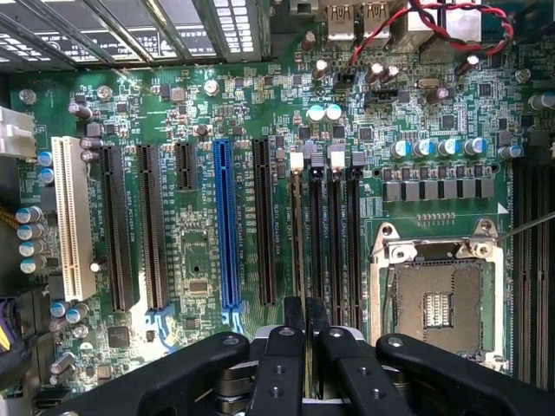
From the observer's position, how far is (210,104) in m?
0.187

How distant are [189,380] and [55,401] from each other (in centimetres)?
15.9

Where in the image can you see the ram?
[298,234]

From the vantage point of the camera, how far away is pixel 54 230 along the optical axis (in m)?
0.190

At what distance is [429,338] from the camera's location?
19.4 centimetres

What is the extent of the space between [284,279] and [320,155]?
7.2 cm

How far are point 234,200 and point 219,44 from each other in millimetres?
78

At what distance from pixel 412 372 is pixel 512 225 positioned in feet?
0.459

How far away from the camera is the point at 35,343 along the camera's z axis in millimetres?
176

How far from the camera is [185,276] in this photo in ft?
0.636

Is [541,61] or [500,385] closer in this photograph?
[500,385]

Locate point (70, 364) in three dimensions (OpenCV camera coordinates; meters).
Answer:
(-0.119, 0.088, 0.195)

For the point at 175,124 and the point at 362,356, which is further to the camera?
the point at 175,124

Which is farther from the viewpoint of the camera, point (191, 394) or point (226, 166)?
point (226, 166)

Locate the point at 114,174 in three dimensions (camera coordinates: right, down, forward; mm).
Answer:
(-87, -20, 183)

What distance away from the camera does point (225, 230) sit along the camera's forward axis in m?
0.184

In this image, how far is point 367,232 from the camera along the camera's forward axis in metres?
0.192

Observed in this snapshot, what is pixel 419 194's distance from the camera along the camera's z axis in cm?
18.7
